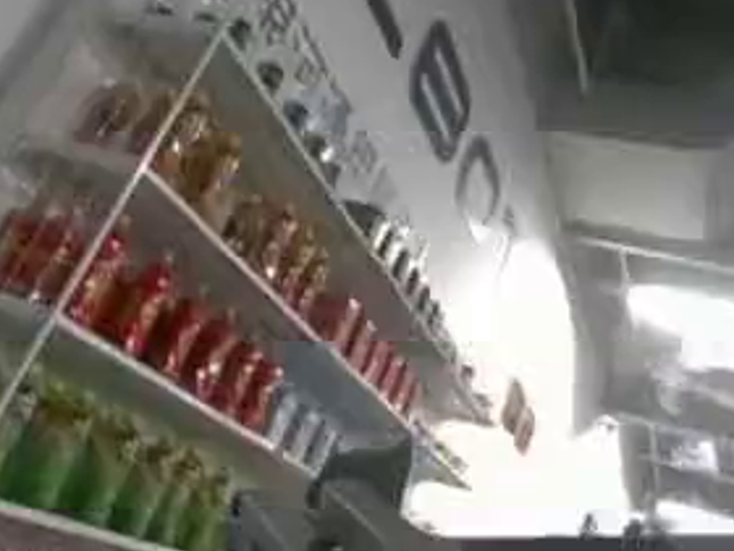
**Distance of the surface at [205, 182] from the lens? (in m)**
1.97 metres

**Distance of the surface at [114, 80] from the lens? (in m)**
1.94 metres

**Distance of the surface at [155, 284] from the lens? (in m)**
1.96 metres

